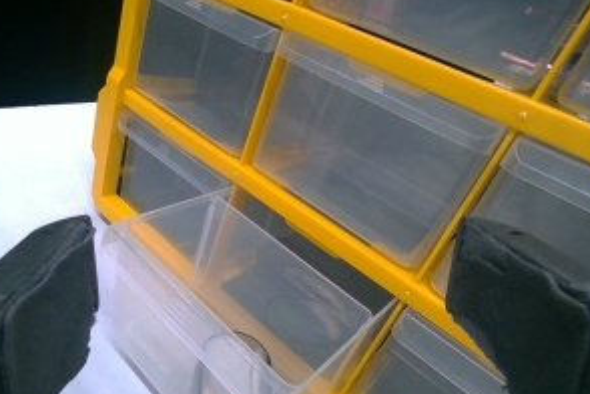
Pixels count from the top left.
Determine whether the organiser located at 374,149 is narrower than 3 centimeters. no
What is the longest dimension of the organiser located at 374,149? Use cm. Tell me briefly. Maybe 11.2 centimeters.
